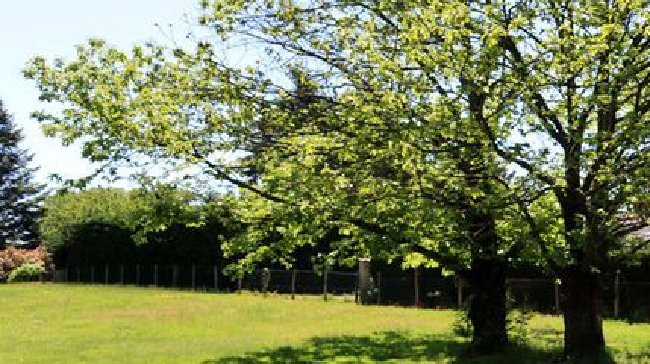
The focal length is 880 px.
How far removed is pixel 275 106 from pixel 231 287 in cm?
2982

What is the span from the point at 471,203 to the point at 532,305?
16024 mm

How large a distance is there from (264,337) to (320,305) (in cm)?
1038

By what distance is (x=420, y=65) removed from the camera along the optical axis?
13437 mm

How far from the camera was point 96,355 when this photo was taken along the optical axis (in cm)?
1916

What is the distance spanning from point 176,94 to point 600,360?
8.73 meters

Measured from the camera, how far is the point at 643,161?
12.1m

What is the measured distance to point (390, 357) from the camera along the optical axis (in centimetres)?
1800

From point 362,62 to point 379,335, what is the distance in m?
9.24

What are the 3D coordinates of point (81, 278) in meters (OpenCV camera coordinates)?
(-15.59, 6.13, 57.91)

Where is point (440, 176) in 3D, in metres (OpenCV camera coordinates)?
(1.80, -0.08, 13.65)

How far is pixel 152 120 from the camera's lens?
15250 millimetres

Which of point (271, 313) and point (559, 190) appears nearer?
point (559, 190)

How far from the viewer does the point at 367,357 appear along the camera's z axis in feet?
59.4

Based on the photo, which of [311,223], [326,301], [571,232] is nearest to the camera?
[571,232]

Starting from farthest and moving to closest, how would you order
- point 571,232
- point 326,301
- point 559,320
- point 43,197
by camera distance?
point 43,197, point 326,301, point 559,320, point 571,232

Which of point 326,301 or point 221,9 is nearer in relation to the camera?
point 221,9

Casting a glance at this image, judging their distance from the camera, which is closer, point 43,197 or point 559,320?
point 559,320

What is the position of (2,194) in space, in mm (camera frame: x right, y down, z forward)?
(-28921, 1091, 81253)

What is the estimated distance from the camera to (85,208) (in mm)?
57325

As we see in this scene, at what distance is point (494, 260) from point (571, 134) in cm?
484

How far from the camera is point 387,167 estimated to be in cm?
1440

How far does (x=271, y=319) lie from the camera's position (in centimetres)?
2715
